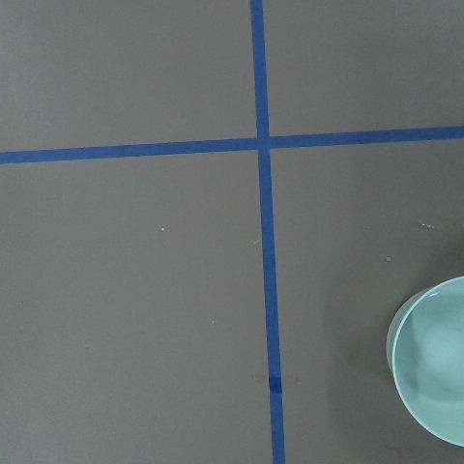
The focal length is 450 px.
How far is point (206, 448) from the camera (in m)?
0.371
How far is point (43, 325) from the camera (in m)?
0.382
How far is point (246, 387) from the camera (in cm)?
37.0
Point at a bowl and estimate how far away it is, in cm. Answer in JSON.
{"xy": [454, 372], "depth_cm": 35.5}
